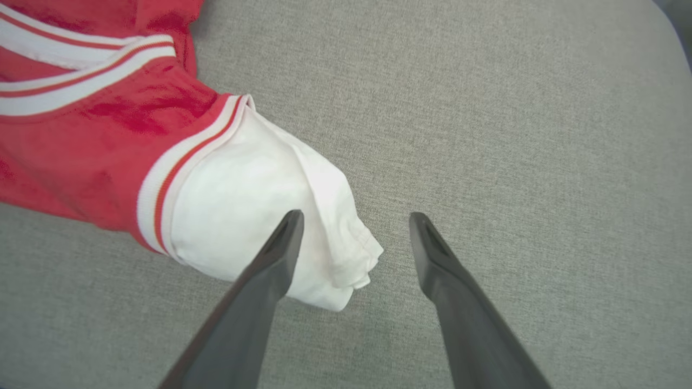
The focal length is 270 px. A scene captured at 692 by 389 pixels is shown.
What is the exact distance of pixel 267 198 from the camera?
0.114m

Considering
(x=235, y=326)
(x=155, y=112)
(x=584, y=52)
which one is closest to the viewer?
(x=235, y=326)

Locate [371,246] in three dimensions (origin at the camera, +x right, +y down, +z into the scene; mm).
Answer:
(14, 27, 135)

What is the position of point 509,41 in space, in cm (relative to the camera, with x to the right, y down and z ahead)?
(13.1, -12.1, 20.4)

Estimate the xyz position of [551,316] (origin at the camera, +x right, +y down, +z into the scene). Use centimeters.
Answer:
(12.9, 7.6, 16.1)

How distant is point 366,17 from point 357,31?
0.053ft

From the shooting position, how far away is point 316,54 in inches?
7.02

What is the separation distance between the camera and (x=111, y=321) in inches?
5.42

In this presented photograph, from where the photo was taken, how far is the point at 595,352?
0.160 m

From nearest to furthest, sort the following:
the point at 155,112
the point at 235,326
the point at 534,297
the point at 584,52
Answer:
1. the point at 235,326
2. the point at 155,112
3. the point at 534,297
4. the point at 584,52

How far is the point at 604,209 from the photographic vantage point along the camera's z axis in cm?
17.8

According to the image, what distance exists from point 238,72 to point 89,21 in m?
0.089

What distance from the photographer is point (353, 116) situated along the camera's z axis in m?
0.170

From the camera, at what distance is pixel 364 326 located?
0.150m

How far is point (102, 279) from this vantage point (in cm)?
14.0

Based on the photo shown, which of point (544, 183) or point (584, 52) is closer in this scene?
point (544, 183)

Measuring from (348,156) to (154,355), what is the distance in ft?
0.507

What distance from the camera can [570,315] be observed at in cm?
16.2

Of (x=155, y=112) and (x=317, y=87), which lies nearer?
(x=155, y=112)

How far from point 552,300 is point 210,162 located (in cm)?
21.2

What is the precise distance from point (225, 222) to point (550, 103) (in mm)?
235

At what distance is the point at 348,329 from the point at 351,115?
0.425 ft

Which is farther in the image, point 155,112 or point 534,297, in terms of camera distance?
point 534,297
